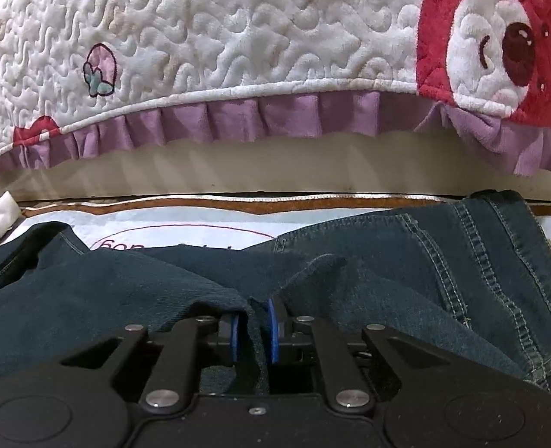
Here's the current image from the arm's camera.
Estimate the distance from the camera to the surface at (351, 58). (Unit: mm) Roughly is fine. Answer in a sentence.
The depth of the surface at (351, 58) is 247 millimeters.
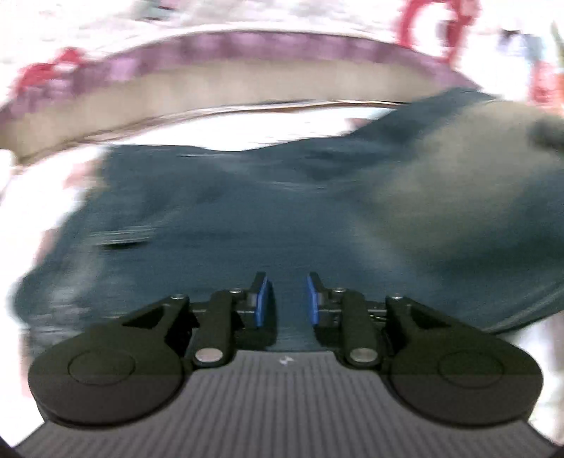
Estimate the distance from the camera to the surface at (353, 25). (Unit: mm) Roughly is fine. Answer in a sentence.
The depth of the surface at (353, 25) is 309 millimeters.
